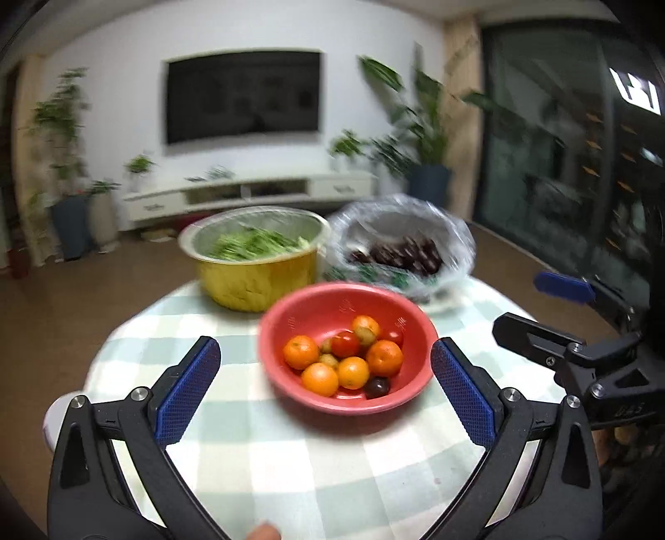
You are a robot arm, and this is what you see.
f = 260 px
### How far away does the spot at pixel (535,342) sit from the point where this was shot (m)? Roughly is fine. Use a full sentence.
The distance between the lens and the spot at pixel (535,342) is 0.09 metres.

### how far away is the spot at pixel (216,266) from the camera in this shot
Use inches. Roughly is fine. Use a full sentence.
The spot at pixel (216,266) sits 13 inches from the camera.

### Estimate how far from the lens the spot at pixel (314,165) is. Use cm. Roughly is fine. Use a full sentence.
The spot at pixel (314,165) has a depth from the camera of 220 centimetres.

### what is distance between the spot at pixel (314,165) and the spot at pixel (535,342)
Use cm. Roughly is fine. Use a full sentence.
The distance of the spot at pixel (314,165) from the spot at pixel (535,342) is about 232 centimetres.

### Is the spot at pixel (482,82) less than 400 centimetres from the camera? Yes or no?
Yes

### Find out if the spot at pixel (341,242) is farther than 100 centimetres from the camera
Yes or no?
No

